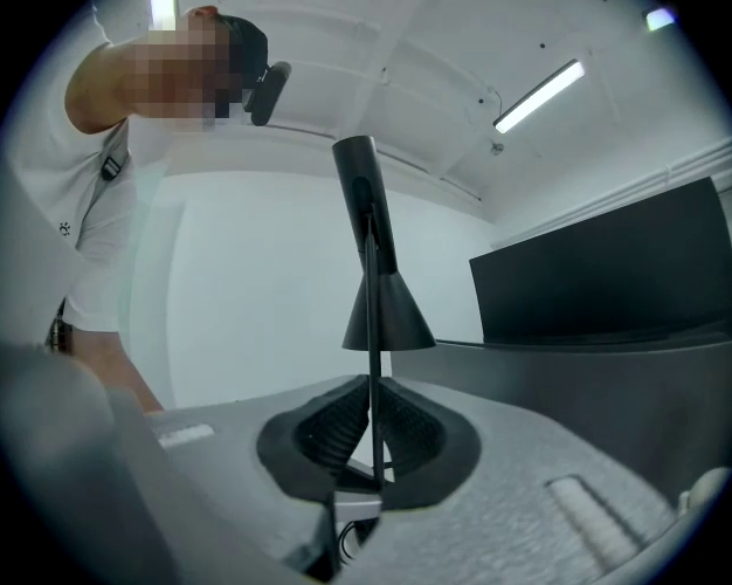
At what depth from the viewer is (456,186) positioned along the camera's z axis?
267.6cm

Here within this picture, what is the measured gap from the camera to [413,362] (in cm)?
49.5

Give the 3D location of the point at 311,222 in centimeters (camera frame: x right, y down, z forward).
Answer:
(-49.5, -63.2, 150.9)

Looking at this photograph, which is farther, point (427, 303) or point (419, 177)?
point (419, 177)

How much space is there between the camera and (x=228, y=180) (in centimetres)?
128.3

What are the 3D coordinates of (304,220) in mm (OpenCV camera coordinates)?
(-556, -649, 1488)

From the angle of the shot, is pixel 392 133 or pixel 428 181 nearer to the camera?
pixel 392 133

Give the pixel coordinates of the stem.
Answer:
(374, 382)

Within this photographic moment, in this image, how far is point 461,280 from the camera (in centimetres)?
206.1

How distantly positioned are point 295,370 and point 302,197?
5.065 feet

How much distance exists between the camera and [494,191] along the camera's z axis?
2.606m

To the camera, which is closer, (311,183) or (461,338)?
(311,183)

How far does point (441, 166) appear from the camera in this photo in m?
2.309

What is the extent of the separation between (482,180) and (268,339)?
13.350 feet

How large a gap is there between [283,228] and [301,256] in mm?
304

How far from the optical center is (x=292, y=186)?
4.896ft

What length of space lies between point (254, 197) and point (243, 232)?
14.49 inches

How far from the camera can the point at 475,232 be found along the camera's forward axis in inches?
93.82
